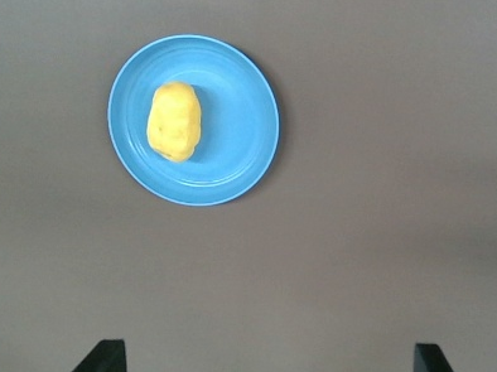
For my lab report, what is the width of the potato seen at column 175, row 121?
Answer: 5.8 centimetres
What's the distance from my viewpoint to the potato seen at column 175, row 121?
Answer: 53.1 centimetres
